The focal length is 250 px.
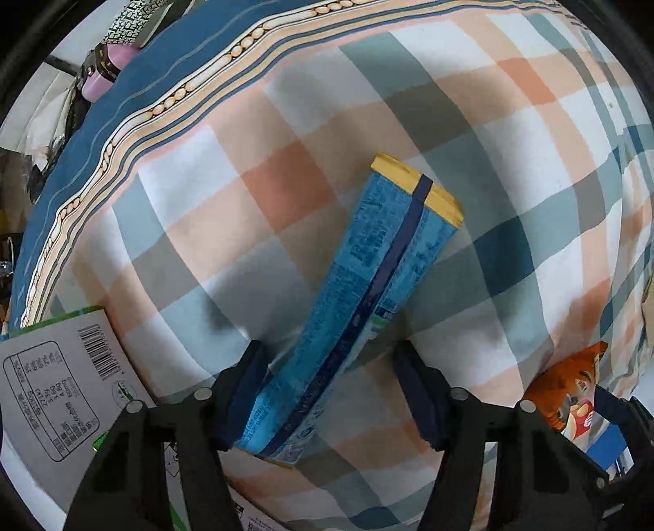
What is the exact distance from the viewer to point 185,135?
83 millimetres

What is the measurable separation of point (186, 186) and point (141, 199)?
0.03 m

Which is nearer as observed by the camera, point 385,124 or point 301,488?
point 385,124

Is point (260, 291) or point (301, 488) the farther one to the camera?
point (301, 488)

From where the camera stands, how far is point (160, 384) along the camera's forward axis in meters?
0.10

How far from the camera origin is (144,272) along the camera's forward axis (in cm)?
9.2

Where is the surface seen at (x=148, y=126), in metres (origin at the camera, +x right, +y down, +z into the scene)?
(-0.089, -0.074, 0.081)

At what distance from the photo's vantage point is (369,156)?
3.30 inches

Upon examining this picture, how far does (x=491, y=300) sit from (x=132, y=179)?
17.3 centimetres

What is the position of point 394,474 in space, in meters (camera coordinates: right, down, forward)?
(0.038, 0.115, 0.110)

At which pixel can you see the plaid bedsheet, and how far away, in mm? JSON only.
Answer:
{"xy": [470, 123], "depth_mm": 76}

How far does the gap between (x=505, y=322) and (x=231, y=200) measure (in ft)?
0.41

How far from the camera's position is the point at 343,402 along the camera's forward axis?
4.02 inches

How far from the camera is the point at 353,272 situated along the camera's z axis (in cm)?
8.2

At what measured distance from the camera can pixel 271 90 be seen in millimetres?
79

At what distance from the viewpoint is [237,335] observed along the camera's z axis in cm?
9.7

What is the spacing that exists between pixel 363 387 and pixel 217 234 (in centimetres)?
8.8

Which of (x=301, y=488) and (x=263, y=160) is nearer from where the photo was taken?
(x=263, y=160)
